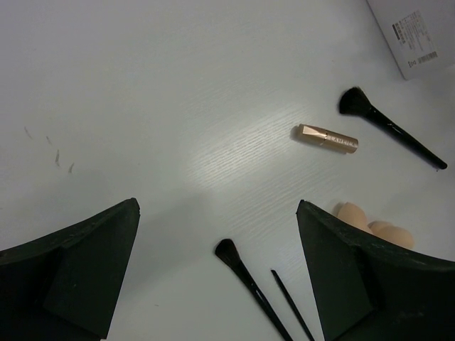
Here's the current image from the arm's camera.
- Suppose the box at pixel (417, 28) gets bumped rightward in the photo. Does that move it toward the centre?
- no
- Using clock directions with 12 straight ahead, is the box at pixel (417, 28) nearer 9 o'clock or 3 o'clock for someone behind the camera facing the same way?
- 3 o'clock
